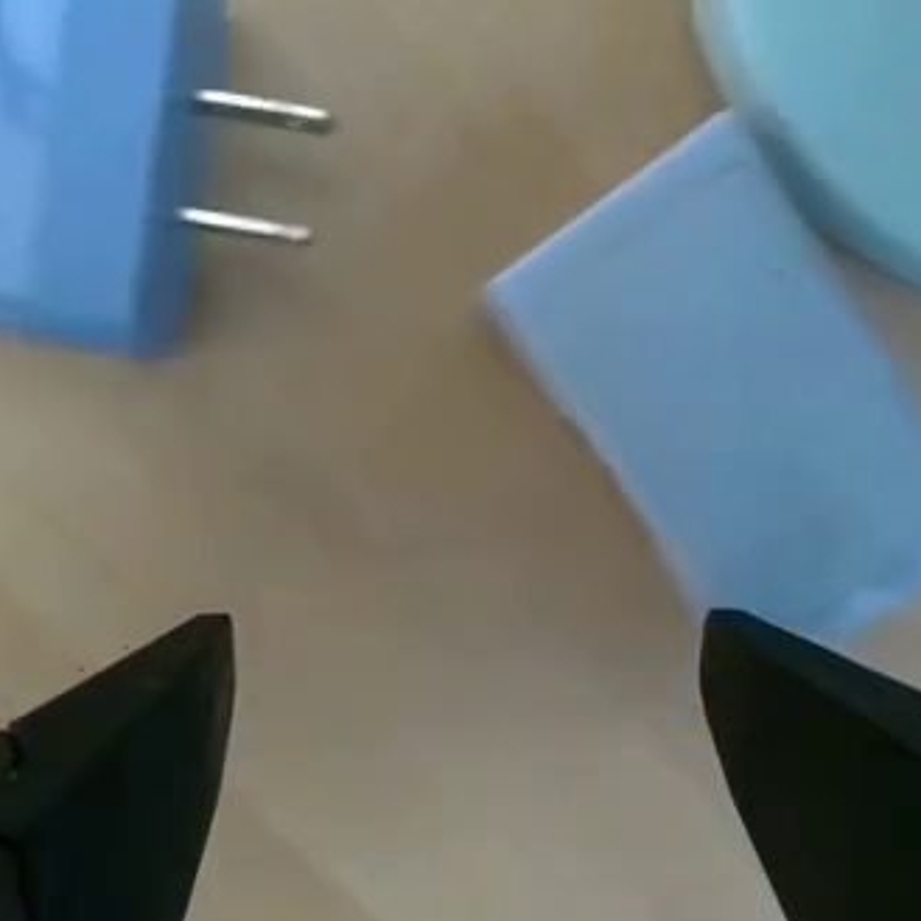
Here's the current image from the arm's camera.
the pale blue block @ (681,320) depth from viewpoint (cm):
11
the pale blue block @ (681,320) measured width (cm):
3
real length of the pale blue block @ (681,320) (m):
0.06
